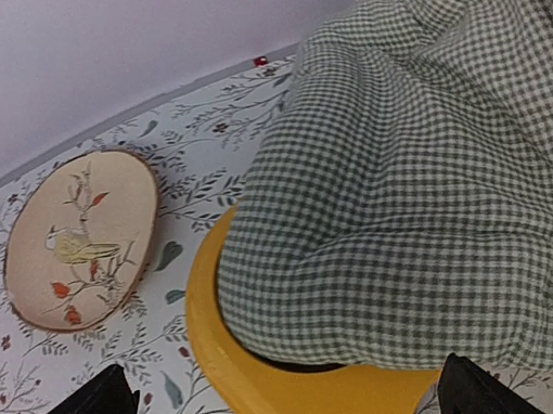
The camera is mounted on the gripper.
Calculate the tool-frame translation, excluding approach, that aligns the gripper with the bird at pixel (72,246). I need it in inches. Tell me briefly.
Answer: Go 8 in left and 4 in down.
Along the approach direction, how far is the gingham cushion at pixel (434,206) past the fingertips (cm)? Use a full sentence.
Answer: The gripper's remaining advance to be level with the gingham cushion at pixel (434,206) is 11 cm.
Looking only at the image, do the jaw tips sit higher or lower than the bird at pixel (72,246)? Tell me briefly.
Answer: The jaw tips are lower in the image.
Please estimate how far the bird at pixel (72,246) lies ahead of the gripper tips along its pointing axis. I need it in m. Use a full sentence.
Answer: Projected onto the approach axis, the distance from the fingertips to the bird at pixel (72,246) comes to 0.21 m.
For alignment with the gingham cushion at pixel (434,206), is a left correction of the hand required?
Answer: Nope
